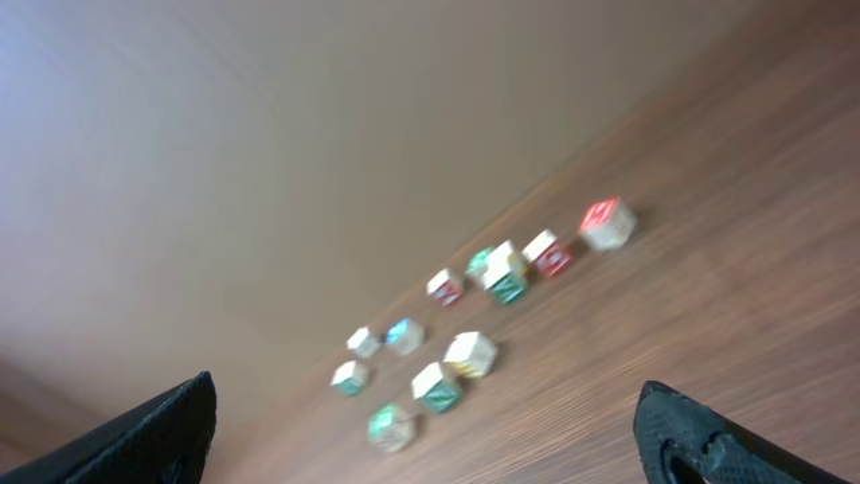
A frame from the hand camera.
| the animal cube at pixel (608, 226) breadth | 5cm |
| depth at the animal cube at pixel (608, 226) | 38cm |
